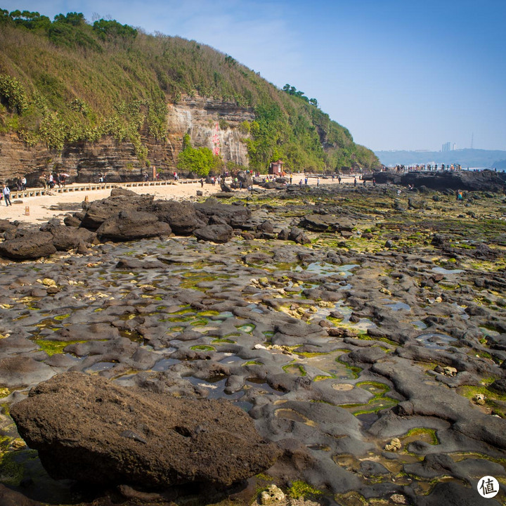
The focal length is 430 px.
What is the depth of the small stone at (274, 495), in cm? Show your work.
Endpoints: (260, 495), (285, 495)
Physical size ~ 27.6 cm
Size in the image = 285 - 260 = 25 px
Distance from the camera = focal length * physical size / size in the image = 430 * 27.6 / 25 = 474.7 cm
